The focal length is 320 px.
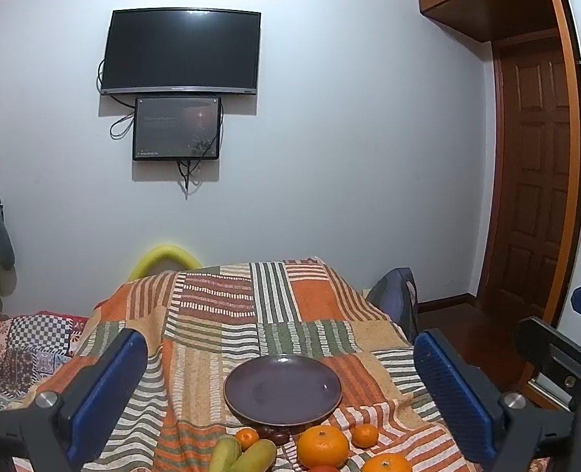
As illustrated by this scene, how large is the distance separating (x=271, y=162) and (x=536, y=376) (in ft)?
5.360

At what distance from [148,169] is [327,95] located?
964 mm

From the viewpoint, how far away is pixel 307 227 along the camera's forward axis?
5.466 feet

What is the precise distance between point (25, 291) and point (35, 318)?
0.769m

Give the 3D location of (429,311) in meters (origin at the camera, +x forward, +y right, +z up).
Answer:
(2.118, 0.999, -0.536)

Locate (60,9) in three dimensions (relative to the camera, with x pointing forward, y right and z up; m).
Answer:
(0.995, -1.149, 1.158)

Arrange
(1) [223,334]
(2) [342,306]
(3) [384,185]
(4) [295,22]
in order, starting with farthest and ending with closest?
1. (3) [384,185]
2. (4) [295,22]
3. (2) [342,306]
4. (1) [223,334]

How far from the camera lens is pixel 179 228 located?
4.799ft

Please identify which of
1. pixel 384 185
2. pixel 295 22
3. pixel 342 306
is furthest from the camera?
pixel 384 185

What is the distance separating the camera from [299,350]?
63.7 centimetres

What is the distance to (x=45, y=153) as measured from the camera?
45.78 inches

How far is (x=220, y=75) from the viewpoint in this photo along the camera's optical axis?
1297 mm

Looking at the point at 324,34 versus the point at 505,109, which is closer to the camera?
the point at 324,34

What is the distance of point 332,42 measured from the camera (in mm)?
1488

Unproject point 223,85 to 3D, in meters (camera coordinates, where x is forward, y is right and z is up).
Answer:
(1.312, -0.295, 0.674)

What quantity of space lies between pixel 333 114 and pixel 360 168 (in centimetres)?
32.6

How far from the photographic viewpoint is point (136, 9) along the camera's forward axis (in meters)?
1.085

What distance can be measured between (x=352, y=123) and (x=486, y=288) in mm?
1552

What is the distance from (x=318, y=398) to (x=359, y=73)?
1.626m

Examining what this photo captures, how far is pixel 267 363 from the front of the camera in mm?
556

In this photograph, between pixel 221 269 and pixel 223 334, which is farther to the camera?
pixel 221 269

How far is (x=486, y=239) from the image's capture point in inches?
80.58

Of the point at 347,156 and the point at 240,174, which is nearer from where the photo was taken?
the point at 240,174
